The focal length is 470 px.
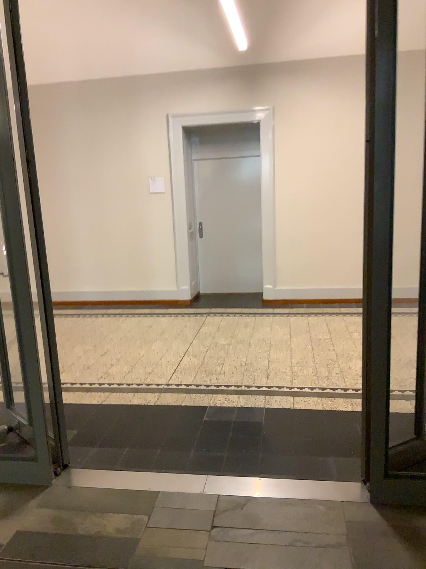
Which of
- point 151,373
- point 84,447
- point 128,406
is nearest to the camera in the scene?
point 84,447

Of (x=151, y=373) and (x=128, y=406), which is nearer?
(x=128, y=406)

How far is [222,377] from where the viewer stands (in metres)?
3.85

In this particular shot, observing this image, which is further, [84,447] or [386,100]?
[84,447]

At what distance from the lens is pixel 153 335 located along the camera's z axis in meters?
4.96

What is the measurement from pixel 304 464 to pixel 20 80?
2.42 metres

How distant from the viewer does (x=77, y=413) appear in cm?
328

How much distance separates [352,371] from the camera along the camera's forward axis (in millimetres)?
3828

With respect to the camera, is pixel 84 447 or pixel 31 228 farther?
pixel 84 447

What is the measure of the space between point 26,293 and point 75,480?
1.02 m

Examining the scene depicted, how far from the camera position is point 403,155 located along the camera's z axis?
2.94m

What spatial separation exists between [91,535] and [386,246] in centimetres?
183

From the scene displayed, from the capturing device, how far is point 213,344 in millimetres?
4617

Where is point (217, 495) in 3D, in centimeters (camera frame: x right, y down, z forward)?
(3, 107, 234)

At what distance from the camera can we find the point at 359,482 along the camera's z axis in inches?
94.3

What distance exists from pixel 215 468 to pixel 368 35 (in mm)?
2229

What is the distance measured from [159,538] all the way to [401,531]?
1.06m

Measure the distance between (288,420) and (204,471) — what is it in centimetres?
78

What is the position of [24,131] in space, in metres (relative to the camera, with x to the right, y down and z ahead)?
(-0.89, -0.70, 2.25)

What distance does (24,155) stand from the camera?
2258 millimetres

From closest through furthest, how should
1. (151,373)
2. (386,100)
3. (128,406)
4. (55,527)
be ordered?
(386,100) → (55,527) → (128,406) → (151,373)

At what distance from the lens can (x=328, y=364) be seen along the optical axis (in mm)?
4008

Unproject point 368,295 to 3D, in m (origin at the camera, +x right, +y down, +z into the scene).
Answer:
(0.69, 0.08, 2.08)
